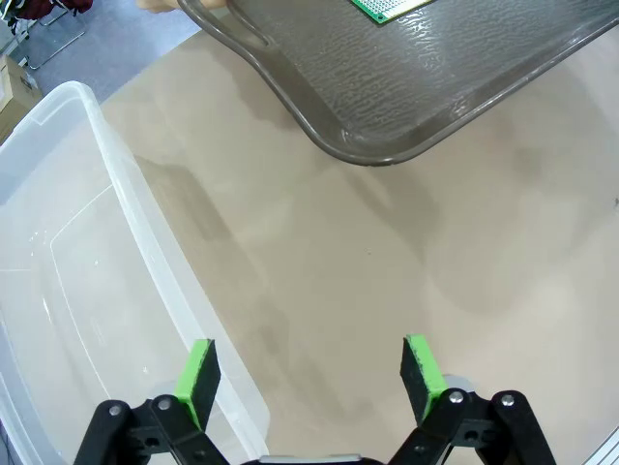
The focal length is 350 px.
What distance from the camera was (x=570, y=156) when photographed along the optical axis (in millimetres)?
254

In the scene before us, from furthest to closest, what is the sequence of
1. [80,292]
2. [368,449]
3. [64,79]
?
[64,79] > [80,292] > [368,449]

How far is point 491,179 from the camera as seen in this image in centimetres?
26.0

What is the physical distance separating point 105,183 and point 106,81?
156.4cm

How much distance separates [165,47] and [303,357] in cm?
166.8

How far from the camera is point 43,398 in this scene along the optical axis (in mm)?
269

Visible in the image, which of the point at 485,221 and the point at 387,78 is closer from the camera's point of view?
the point at 485,221

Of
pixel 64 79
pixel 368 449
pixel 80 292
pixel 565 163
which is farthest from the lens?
pixel 64 79

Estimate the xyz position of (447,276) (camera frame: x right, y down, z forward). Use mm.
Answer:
(104, 30, 251)

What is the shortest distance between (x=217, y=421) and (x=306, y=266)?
0.480 feet

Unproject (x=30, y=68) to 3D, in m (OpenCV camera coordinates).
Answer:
(-1.868, -1.120, 1.574)

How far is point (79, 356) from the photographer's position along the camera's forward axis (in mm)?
272

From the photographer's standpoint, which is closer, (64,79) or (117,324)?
(117,324)

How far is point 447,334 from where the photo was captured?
24.3cm

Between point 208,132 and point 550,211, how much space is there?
31.0cm

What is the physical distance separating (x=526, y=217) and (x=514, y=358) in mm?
115

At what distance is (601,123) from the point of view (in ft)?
0.838

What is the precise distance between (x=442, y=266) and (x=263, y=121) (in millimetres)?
191

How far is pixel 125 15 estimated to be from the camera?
4.949ft

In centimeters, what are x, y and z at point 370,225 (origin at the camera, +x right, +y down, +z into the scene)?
(4.6, -0.9, 26.4)

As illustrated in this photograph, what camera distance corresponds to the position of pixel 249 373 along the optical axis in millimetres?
253

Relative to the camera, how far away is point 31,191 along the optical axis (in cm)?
31.5

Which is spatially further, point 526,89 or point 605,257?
point 526,89
